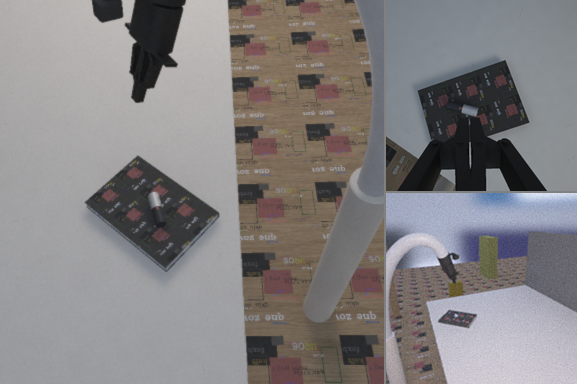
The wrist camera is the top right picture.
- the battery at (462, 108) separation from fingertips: 24.4 cm
